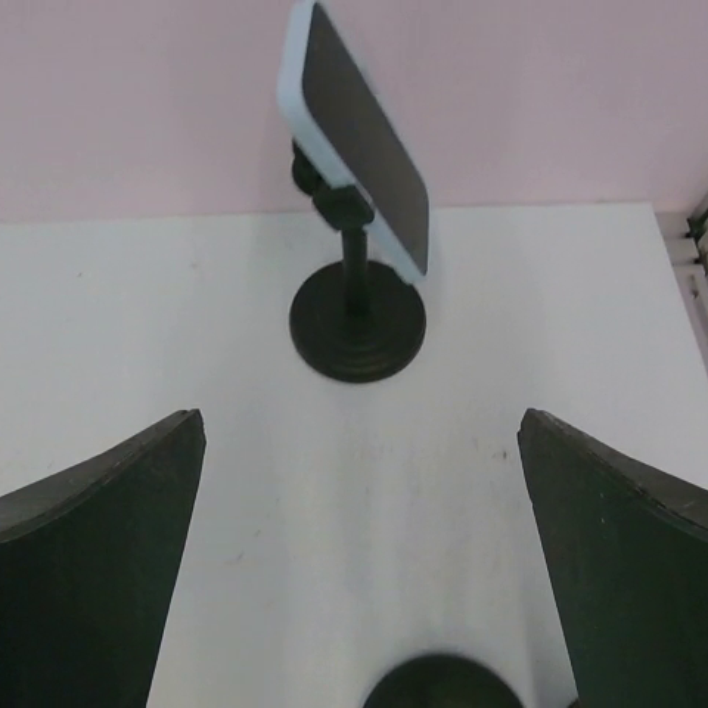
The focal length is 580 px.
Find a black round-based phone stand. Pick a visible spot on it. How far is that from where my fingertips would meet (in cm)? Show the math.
Where the fingertips would meet: at (360, 423), depth ≈ 14.9 cm
Black round-based phone stand: at (438, 679), depth ≈ 35.7 cm
Forward = object depth - fingertip depth = 35.7 - 14.9 = 20.8 cm
Right of the fingertips ≈ 4.7 cm
Down from the fingertips ≈ 18.4 cm
Total distance = √(forward² + right² + down²) = √(20.8² + 4.7² + 18.4²) = 28.2 cm
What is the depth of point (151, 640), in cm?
11.5
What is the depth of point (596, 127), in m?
0.462
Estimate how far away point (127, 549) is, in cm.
10.3
